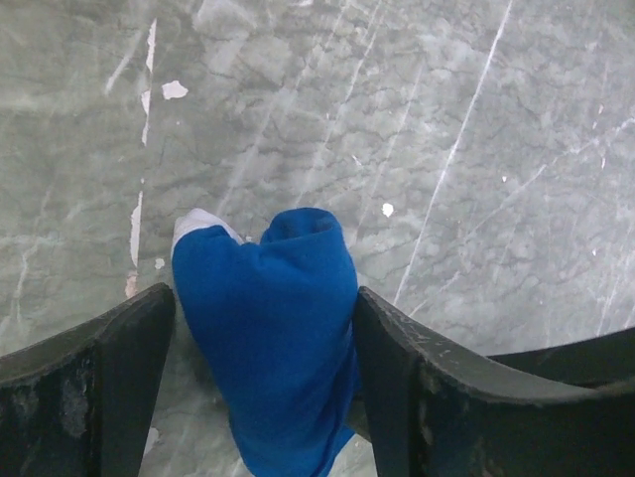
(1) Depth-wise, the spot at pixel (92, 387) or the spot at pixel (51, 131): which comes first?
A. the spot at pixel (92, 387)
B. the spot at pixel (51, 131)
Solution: A
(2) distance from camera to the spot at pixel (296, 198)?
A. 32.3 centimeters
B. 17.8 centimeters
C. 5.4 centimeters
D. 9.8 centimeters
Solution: B
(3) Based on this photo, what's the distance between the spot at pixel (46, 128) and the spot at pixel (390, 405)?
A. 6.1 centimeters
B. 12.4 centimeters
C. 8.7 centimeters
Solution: B
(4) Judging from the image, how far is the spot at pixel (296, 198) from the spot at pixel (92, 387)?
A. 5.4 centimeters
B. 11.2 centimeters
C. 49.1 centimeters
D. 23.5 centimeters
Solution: B
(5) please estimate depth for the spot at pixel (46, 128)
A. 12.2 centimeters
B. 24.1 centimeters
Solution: A
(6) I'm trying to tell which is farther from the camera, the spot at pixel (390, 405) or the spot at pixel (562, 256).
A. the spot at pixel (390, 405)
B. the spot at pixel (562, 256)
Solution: B
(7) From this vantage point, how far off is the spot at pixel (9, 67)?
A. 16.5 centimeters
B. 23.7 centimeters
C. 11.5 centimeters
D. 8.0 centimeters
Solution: C
